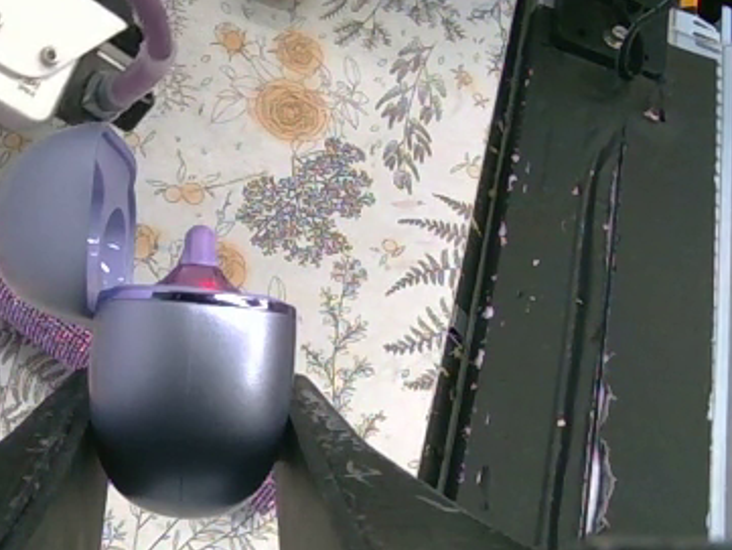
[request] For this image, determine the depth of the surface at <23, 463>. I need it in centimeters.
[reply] 9.4 centimeters
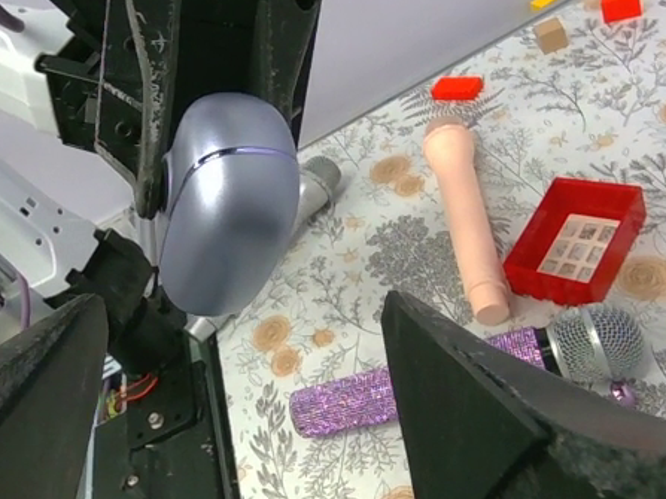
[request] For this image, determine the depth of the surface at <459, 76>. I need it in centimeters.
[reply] 75.7 centimeters
